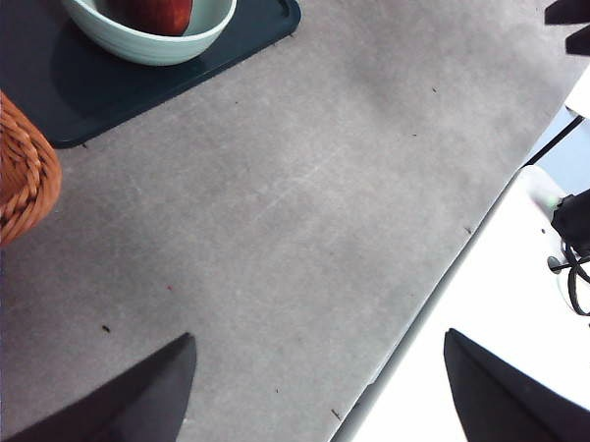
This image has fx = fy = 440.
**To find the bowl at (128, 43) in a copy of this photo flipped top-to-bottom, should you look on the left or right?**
left

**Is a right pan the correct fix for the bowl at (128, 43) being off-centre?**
no

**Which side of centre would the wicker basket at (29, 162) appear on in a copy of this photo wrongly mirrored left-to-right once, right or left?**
right

